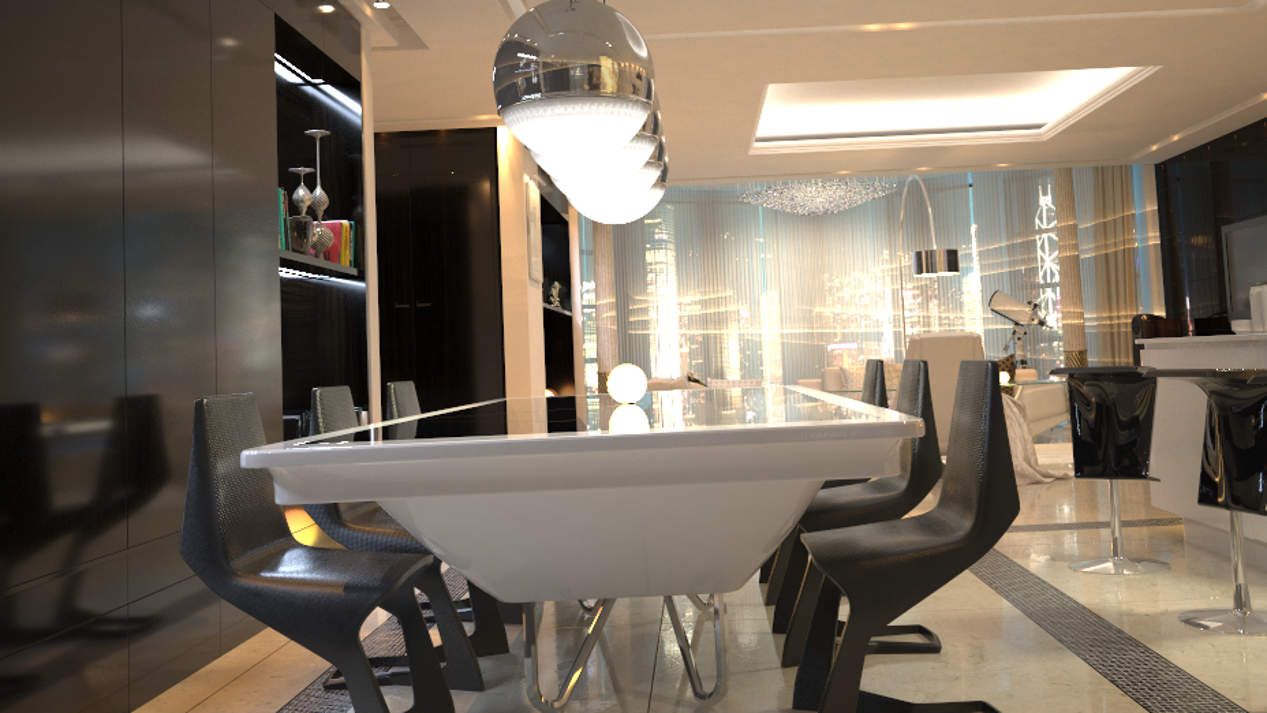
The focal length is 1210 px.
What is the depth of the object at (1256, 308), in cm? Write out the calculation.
Edges: (1255, 284), (1257, 332)
Physical size ≈ 20.7 cm
Size in the image = √((1257 − 1255)² + (332 − 284)²) = 48 px
Distance = focal length × physical size / size in the image = 1210 × 20.7 / 48 = 521.8 cm
